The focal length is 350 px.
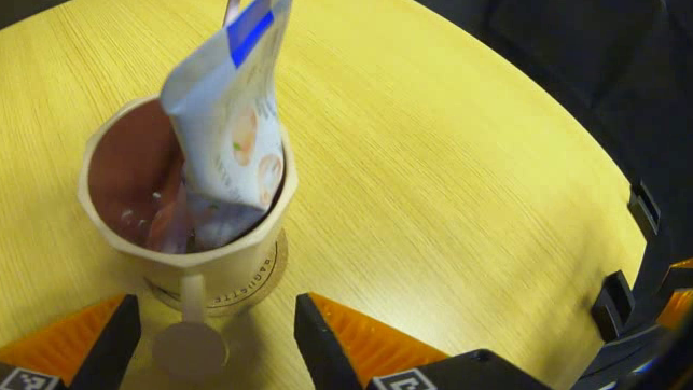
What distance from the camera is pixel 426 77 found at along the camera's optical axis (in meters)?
0.325

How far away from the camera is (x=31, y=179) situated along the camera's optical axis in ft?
0.559

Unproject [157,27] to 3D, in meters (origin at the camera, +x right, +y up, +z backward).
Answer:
(-0.183, 0.197, -0.275)

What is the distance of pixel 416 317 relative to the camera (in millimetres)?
210

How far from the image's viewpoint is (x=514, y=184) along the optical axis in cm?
29.0

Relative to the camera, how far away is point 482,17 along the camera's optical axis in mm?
603

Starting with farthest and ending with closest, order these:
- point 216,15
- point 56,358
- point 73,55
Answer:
point 216,15 > point 73,55 > point 56,358

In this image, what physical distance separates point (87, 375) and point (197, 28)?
1.141ft

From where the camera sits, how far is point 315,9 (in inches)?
13.67

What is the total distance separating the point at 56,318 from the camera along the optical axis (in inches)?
5.57

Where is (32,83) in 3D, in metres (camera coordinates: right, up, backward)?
(-0.279, 0.113, -0.201)

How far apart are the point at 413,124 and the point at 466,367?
0.770 feet

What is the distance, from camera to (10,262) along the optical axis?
141 millimetres

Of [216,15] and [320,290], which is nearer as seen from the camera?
[320,290]

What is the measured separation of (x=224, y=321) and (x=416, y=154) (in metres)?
0.193

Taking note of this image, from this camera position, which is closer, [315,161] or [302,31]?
[315,161]

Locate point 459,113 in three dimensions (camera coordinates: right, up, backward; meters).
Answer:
(0.112, 0.080, -0.310)

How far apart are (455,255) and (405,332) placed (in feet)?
0.228

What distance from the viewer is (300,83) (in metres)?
0.278

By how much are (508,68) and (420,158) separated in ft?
0.786

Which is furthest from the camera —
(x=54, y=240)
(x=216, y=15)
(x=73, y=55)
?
(x=216, y=15)

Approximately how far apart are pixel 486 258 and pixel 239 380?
0.622 ft

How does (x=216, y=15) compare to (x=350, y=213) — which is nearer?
(x=350, y=213)
